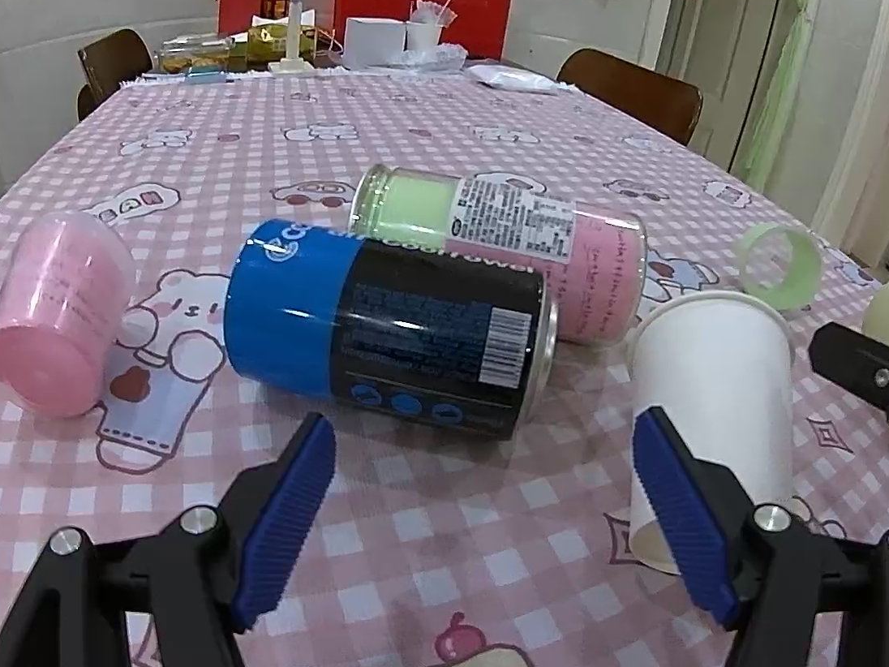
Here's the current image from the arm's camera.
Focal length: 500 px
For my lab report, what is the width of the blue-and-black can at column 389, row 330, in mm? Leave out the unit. 57
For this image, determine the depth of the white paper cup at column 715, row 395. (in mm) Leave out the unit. 149
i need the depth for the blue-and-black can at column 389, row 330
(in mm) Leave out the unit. 155
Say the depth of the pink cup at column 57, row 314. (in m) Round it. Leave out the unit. 0.13
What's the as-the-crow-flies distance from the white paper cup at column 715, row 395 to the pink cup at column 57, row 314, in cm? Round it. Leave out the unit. 23
